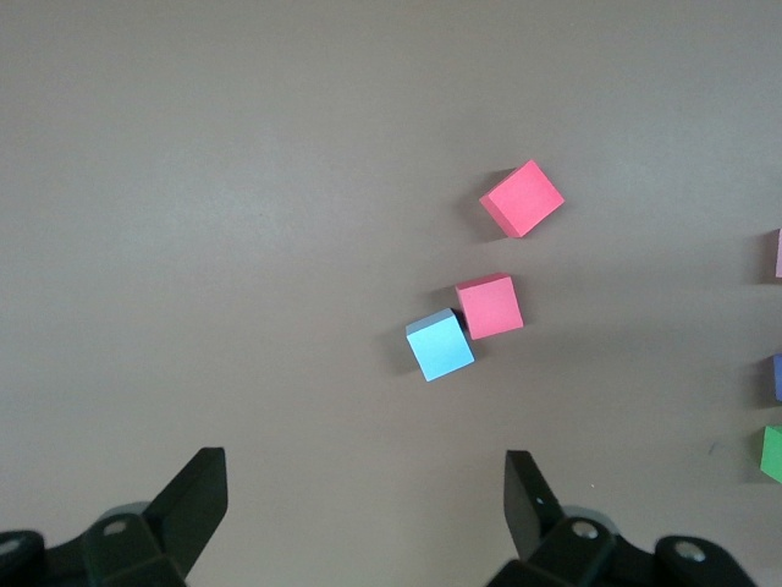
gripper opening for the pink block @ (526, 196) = 2.8 inches
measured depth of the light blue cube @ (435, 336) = 21.2 inches
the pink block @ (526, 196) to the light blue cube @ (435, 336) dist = 7.3 inches
